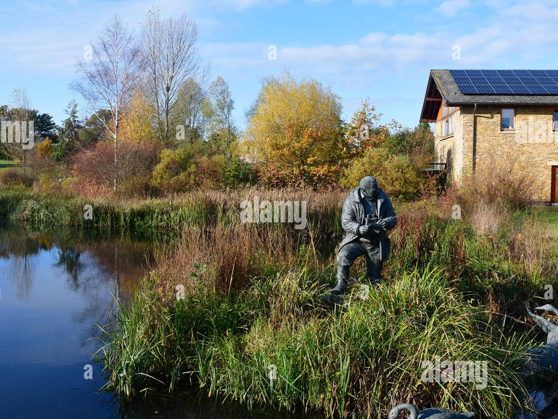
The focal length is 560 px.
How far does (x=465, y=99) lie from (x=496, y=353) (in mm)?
22855

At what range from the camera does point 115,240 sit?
19.0m

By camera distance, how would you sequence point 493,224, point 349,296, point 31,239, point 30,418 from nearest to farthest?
point 30,418, point 349,296, point 493,224, point 31,239

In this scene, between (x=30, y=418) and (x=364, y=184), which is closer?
(x=30, y=418)

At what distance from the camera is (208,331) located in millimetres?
7065

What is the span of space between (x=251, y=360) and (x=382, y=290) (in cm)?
183

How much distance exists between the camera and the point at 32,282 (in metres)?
12.3

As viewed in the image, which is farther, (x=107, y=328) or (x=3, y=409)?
(x=107, y=328)

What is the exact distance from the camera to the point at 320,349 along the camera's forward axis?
5966mm

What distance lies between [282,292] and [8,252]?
12.3m

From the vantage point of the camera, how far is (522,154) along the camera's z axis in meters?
27.2

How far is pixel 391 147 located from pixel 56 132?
124 feet

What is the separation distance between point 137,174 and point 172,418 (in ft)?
67.4

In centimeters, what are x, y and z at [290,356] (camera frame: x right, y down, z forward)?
(12, 161, 600)

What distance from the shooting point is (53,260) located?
15.1m

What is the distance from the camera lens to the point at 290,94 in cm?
3167

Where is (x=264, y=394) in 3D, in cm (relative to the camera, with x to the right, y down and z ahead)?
(-15, 203, 599)

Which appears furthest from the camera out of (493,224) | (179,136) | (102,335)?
(179,136)

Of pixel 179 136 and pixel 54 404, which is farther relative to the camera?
pixel 179 136

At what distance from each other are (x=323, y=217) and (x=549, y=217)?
7.86m

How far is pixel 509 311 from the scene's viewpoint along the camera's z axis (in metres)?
9.20

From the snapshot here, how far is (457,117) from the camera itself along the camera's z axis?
28.5m

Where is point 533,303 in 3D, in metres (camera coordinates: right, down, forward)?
(4.25, 1.57, 9.28)
